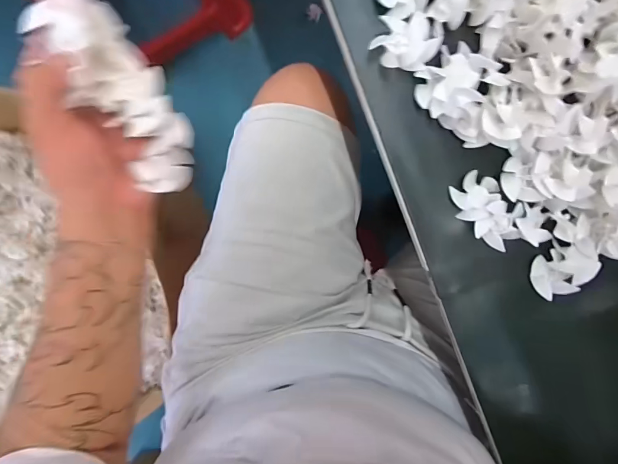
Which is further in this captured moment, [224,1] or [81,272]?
[224,1]

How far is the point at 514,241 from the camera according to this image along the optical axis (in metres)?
0.305

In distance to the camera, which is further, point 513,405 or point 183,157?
point 513,405

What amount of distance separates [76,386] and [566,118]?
1.424ft

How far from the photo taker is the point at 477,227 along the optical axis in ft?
1.001

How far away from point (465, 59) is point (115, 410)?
415 mm

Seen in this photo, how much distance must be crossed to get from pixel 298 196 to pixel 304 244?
0.181 ft

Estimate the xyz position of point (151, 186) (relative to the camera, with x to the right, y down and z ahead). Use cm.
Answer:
(-12.1, -3.5, 29.8)

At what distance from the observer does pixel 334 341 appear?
1.299 ft

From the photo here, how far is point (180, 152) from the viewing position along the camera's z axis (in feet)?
0.994

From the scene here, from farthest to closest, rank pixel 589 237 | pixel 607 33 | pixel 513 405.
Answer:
pixel 513 405 > pixel 589 237 > pixel 607 33

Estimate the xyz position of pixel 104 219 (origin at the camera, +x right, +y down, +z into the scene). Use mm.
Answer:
(-152, -10, 292)

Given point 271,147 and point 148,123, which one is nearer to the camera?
point 148,123

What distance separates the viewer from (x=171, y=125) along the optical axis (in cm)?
29.4

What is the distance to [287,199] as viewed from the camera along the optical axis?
1.397ft

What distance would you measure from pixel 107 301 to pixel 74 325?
0.029 m

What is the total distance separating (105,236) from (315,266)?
21.5 centimetres

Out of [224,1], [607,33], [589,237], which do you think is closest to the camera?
[607,33]

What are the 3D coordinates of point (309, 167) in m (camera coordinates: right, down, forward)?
(0.001, -0.072, 0.420)

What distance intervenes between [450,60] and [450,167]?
0.084 m

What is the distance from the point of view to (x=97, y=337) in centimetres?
31.6

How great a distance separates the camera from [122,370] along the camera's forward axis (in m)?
0.338

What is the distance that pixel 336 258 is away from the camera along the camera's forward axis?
0.455 m
